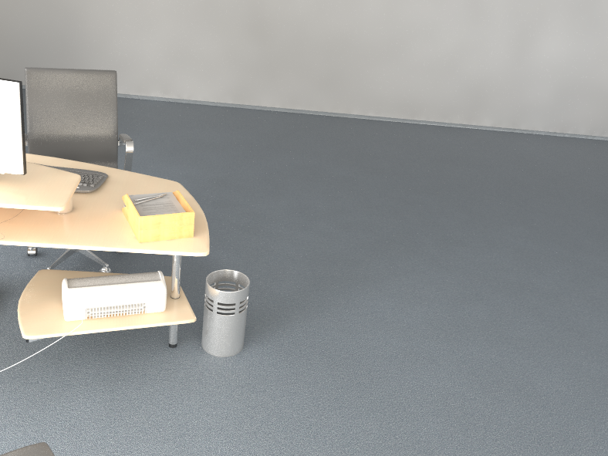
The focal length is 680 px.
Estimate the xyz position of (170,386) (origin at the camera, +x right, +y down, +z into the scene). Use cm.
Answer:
(-60, 71, 309)

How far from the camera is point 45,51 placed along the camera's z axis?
672cm

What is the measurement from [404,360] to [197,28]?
4493 mm

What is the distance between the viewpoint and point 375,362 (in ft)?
11.3

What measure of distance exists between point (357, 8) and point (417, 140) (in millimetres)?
1446

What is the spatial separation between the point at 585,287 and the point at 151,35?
466cm

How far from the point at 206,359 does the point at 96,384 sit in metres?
0.52

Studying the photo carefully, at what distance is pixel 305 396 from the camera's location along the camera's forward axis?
3140 mm

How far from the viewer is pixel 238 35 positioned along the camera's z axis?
6.81 meters

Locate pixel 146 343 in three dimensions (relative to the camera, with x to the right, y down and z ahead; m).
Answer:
(-0.77, 0.56, 3.35)

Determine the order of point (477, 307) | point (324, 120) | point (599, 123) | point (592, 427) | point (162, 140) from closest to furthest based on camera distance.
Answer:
point (592, 427), point (477, 307), point (162, 140), point (324, 120), point (599, 123)

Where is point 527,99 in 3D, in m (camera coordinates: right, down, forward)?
(2.42, -1.39, 7.39)

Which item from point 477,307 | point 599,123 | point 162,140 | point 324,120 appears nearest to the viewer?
point 477,307

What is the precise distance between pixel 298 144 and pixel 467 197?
1637 millimetres

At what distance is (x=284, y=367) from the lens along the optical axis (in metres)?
3.31

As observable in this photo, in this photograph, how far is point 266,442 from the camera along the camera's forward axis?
112 inches

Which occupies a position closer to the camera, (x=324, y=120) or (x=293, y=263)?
(x=293, y=263)

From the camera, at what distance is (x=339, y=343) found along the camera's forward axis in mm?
3542

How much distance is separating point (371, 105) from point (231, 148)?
6.44 feet

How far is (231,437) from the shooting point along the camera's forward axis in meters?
2.85

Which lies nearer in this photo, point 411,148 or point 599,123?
point 411,148

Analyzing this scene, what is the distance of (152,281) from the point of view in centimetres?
305

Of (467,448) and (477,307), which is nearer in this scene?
(467,448)
